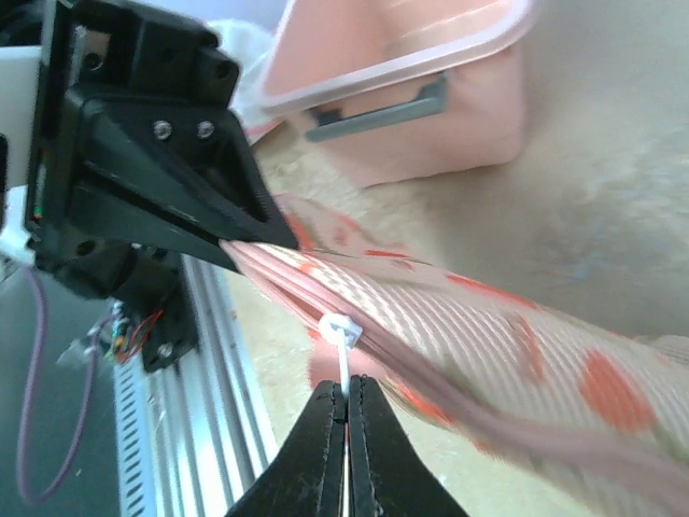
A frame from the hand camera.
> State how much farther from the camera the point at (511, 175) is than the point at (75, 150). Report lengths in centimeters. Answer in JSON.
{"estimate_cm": 22.9}
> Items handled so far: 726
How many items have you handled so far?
I have handled 726 items so far.
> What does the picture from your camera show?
Two dark grippers are at work on a pale mesh item with red-orange spots and a pink edge, above a light surface with a pink tub on it.
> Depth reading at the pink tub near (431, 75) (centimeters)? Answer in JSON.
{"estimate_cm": 28.0}
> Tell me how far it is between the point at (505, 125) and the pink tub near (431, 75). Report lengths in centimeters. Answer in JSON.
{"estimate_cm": 8.6}
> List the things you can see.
I can see black robot grippers, a spotted mesh fabric item with a pink edge, a pink tub with a grey handle, a metal rail, a purple cable and some small wires.
